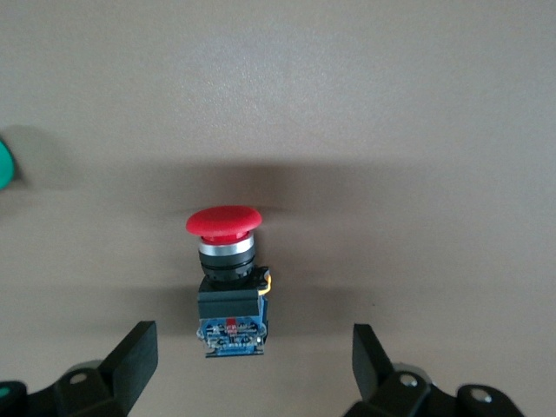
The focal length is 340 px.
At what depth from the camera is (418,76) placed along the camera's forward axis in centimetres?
17.7

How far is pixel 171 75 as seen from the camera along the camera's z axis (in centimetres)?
17.7

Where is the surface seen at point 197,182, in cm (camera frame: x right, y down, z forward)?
(-4.6, -1.6, 18.9)

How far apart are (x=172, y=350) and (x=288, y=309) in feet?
0.260

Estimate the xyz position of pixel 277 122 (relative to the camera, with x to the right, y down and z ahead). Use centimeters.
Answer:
(-0.1, -4.7, 18.2)

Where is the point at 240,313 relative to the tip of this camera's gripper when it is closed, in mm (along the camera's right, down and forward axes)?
(-10, -6, 11)

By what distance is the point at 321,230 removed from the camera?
0.195 m

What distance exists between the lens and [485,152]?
18.6 cm

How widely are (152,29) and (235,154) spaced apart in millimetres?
76

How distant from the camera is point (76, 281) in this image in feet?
0.664

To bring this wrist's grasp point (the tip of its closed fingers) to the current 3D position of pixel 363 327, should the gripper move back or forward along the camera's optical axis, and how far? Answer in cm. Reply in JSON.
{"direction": "back", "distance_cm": 2.2}

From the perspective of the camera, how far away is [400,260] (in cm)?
19.9

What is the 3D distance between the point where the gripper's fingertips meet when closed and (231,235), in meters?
0.049

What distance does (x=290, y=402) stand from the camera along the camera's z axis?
22.1cm

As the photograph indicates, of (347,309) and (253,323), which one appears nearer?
(253,323)

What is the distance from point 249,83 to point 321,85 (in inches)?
1.49

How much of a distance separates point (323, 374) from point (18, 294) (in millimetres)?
197

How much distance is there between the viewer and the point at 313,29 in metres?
0.172

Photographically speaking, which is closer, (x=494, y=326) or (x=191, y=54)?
(x=191, y=54)

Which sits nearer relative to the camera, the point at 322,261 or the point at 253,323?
the point at 253,323

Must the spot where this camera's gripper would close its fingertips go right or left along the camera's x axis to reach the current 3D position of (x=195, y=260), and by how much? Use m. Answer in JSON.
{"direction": "left", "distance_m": 0.040}

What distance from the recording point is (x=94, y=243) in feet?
0.647

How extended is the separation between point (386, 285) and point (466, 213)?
6.2 cm

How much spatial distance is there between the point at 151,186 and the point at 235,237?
61 millimetres

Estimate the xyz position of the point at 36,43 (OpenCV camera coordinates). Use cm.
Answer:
(-12.7, -8.7, 17.3)
